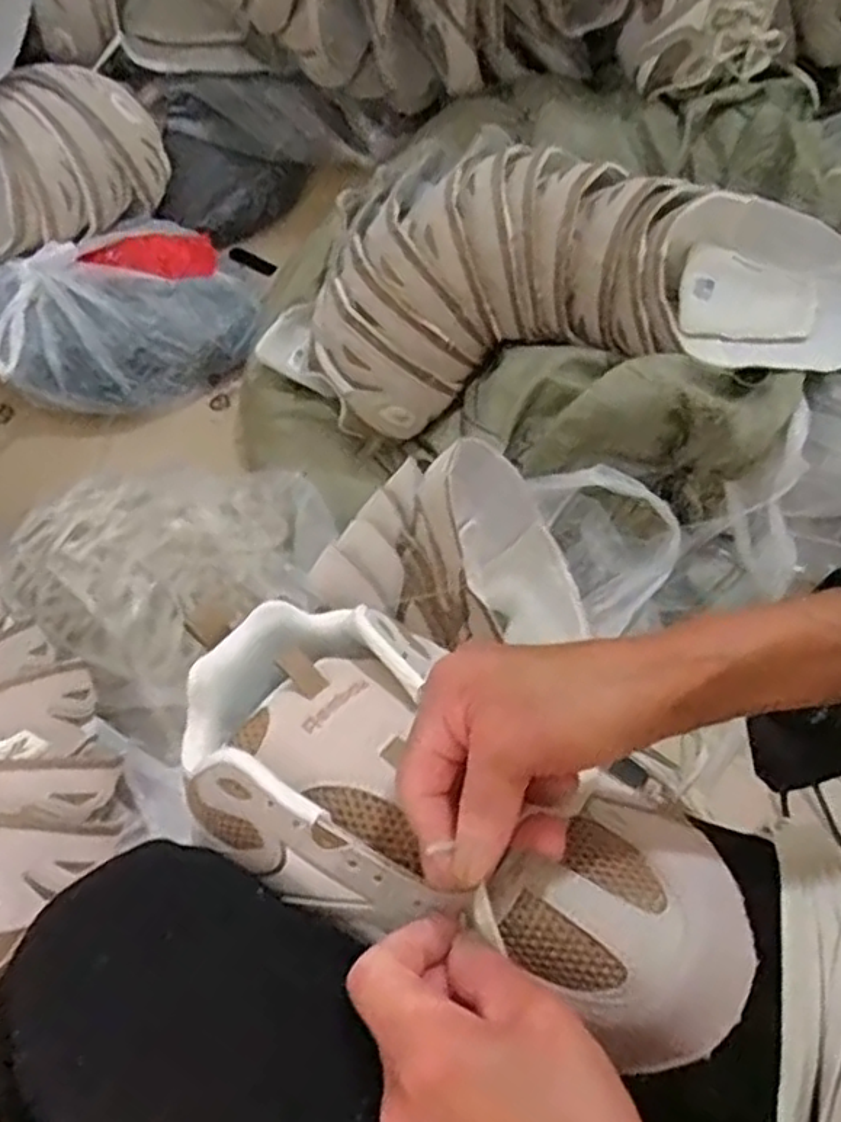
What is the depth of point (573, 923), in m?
0.30
